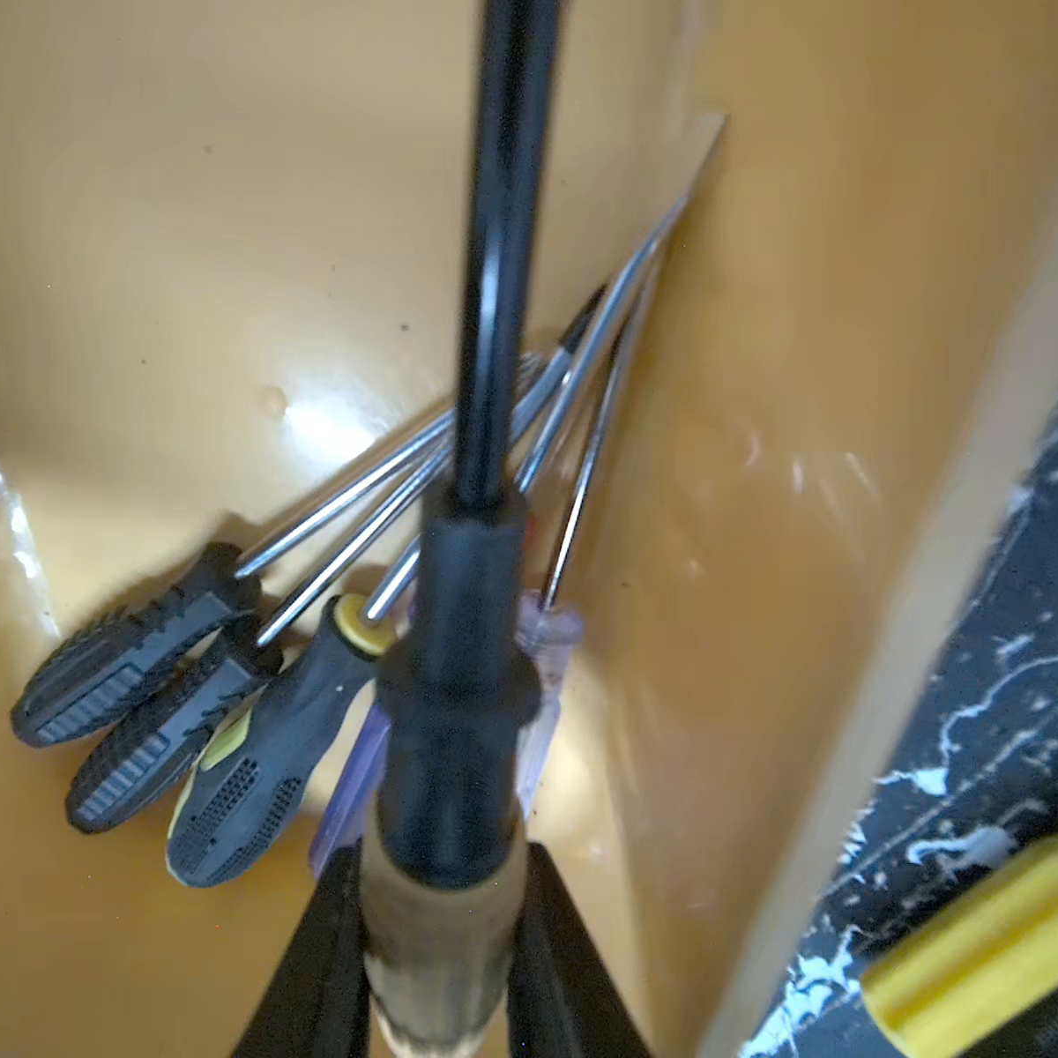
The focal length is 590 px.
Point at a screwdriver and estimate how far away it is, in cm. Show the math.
Location: (113, 663)
Edge pixels: (213, 542), (257, 606)
Span in pixels = √((257 − 213)² + (606 − 542)²) = 78 px
Real span ≈ 1.6 cm
Distance from the camera = focal length × real span ÷ span in pixels = 590 × 1.6 ÷ 78 = 12.1 cm
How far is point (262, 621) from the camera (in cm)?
13.3
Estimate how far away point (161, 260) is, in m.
0.11
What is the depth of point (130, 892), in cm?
14.1
